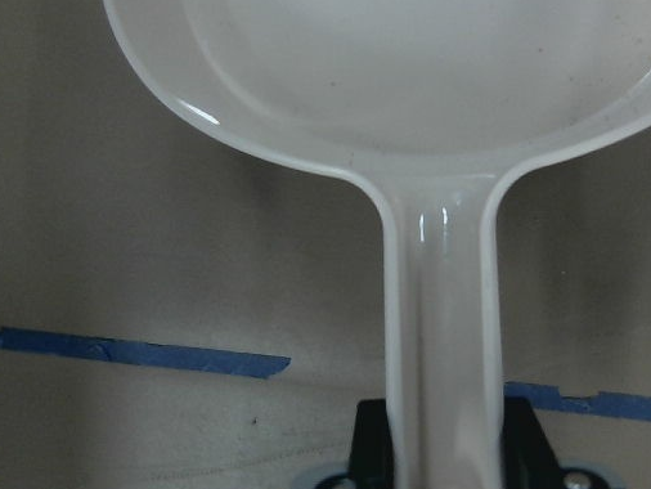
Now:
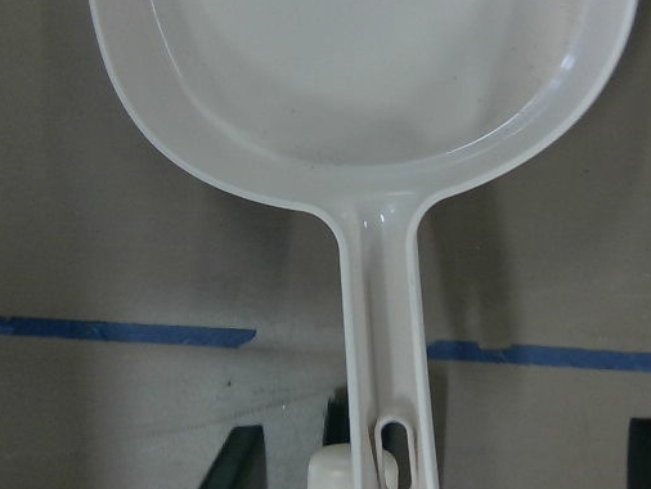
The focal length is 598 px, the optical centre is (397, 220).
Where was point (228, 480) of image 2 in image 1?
on the gripper
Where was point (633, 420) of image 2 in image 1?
on the gripper
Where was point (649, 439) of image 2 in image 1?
on the gripper
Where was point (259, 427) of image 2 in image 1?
on the gripper
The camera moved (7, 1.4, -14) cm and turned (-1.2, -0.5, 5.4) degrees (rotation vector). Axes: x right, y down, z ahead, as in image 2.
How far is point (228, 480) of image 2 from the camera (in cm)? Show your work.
In image 1: it moves with the camera, so can't triangulate
Estimated depth ≈ 12.0 cm
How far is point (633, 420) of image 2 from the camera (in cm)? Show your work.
In image 1: it moves with the camera, so can't triangulate
Estimated depth ≈ 14.7 cm
